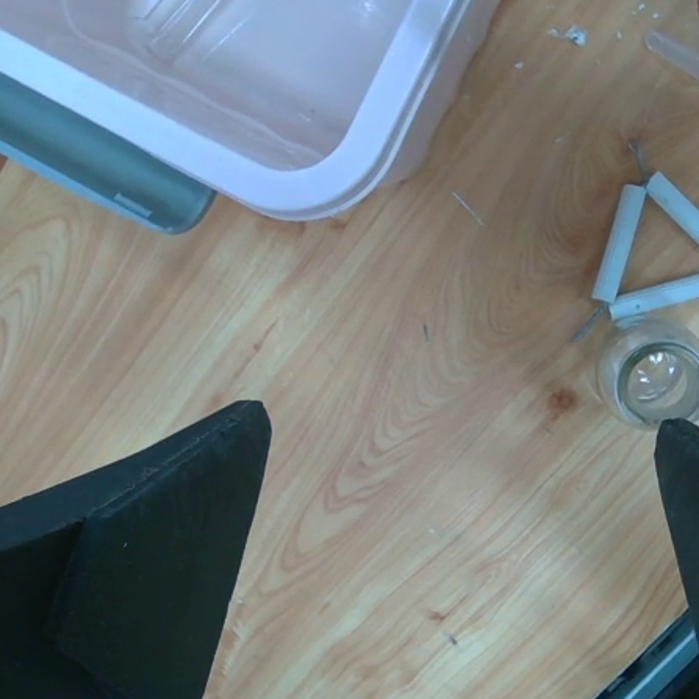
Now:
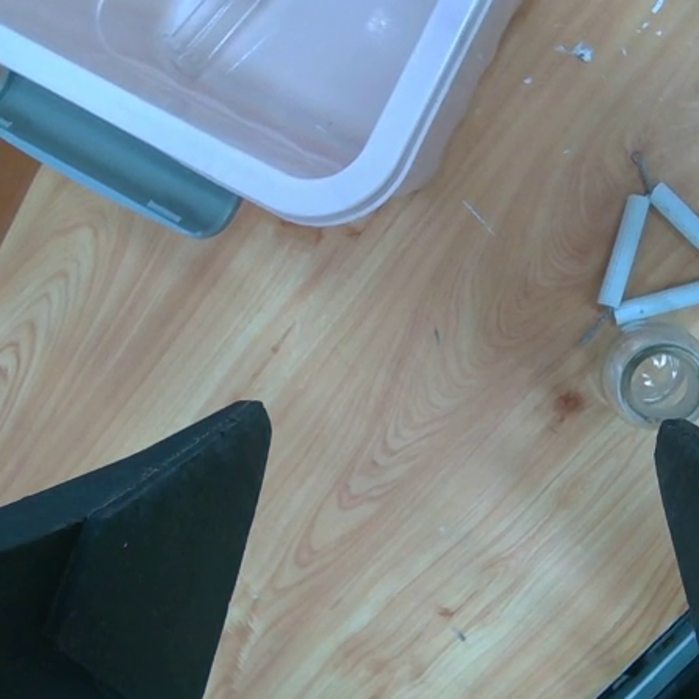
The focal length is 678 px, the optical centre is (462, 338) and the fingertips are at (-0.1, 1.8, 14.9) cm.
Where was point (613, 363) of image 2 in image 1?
[608, 360]
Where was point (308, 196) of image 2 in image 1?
[287, 188]
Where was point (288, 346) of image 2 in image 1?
[271, 343]
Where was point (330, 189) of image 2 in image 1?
[310, 181]
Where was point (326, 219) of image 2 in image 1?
[305, 213]
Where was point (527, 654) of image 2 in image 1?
[521, 658]
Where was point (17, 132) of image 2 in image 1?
out of view
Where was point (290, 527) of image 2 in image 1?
[275, 530]
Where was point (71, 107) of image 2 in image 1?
[30, 93]
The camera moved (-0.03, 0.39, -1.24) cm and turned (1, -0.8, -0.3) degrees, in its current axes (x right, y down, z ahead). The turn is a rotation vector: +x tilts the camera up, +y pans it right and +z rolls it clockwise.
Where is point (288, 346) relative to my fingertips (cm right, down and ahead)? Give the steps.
In image 1: (271, 343)
Lens distortion: small
With the camera's turn undone = (271, 343) rotated by (-1, 0.8, 0.3) degrees = (281, 354)
Parallax in y = 354 - 346 = 8 px, too small to triangulate
Depth ~ 36.3 cm
Right of the camera = (x - centre x) * depth / focal length = (288 - 462) * 36.3 / 678 = -9.3 cm
Down from the camera = (y - centre y) * depth / focal length = (346 - 338) * 36.3 / 678 = 0.4 cm
From the fingertips = (right, down, depth) - fingertips = (-9.3, 0.4, 36.3) - (-0.1, 1.8, 14.9) = (-9.2, -1.4, 21.4) cm
If I closed now, would that point be between the fingertips? no
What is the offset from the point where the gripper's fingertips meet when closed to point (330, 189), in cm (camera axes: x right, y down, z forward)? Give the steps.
In image 1: (310, 181)
Lens distortion: small
With the camera's turn undone = (310, 181) rotated by (-1, 0.8, 0.3) degrees = (321, 193)
Parallax in x = 321 - 330 = -9 px, too small to triangulate
Depth ~ 20.3 cm
Right of the camera = (x - centre x) * depth / focal length = (330 - 462) * 20.3 / 678 = -4.0 cm
Down from the camera = (y - centre y) * depth / focal length = (189 - 338) * 20.3 / 678 = -4.5 cm
From the fingertips = (right, down, depth) - fingertips = (-4.0, -4.5, 20.3) - (-0.1, 1.8, 14.9) = (-3.9, -6.3, 5.4) cm
If I closed now, would that point be between the fingertips? no
